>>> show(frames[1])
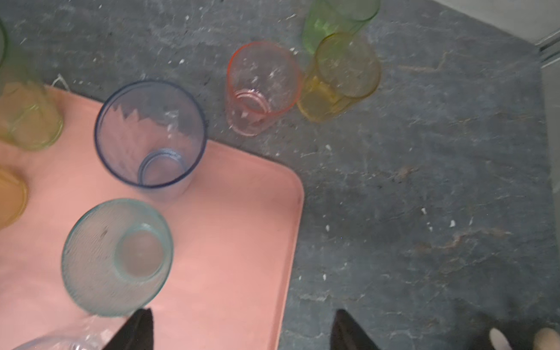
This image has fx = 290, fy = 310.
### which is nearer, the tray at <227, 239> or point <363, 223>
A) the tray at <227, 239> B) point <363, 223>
A) the tray at <227, 239>

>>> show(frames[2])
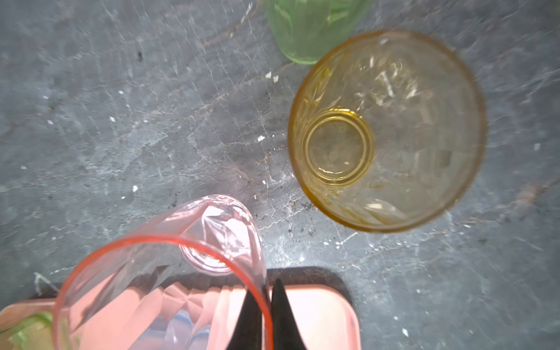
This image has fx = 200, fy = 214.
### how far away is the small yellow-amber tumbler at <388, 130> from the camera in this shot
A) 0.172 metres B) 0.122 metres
A) 0.172 metres

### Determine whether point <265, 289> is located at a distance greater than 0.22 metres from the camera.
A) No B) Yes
A) No

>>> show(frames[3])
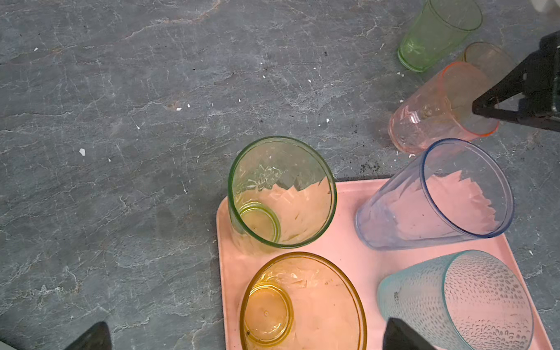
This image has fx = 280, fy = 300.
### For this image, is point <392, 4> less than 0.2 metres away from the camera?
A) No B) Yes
A) No

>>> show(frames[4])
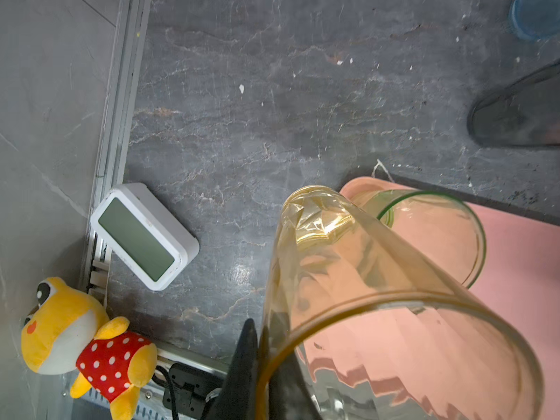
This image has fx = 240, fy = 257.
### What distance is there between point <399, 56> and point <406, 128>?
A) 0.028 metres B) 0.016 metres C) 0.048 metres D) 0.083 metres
D) 0.083 metres

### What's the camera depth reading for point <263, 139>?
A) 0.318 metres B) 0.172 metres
A) 0.318 metres

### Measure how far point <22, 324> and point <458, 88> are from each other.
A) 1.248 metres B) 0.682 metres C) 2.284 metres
B) 0.682 metres

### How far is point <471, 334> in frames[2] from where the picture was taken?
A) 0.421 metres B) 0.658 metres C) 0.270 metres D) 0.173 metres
D) 0.173 metres

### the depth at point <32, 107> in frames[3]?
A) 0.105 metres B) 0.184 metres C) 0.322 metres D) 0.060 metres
C) 0.322 metres

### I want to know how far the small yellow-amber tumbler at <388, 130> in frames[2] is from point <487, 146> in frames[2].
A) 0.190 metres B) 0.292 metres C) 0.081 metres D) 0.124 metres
C) 0.081 metres

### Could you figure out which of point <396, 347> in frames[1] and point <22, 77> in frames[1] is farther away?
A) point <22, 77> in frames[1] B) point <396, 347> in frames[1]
B) point <396, 347> in frames[1]

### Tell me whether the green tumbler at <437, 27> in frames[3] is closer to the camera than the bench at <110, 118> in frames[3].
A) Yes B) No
B) No

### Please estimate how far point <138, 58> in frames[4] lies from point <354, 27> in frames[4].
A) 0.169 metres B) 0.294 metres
B) 0.294 metres

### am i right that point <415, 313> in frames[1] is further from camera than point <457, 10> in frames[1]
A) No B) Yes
A) No

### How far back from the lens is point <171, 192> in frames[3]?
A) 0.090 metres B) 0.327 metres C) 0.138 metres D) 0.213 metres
B) 0.327 metres

